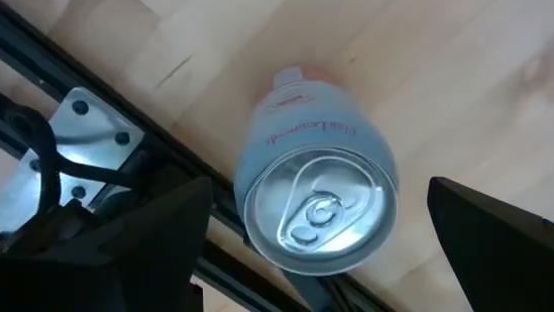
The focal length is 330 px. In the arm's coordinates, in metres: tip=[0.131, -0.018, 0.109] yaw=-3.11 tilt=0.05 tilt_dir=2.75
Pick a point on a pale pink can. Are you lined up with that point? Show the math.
Pale pink can: at (316, 196)
Going straight down, the gripper lands at: (316, 189)
Error right in the image ≈ 0.000 m
Error up in the image ≈ -0.002 m
Image right, in the arm's axes = (cos(yaw), sin(yaw)) = (cos(-3.11), sin(-3.11)) = (-1.000, -0.032)
Image up, in the arm's axes = (-sin(yaw), cos(yaw)) = (0.032, -1.000)
Move = error right × image right + error up × image up = 0.000 × (-1.000, -0.032) + (-0.002) × (0.032, -1.000) = (0.000, 0.002) m
New position = tip + move = (0.131, -0.018) + (0.000, 0.002) = (0.131, -0.016) m
Distance to move = √(0.000² + 0.002²) = 0.002 m
Lined up (within 0.02 m)? 0.002 < 0.02, so yes
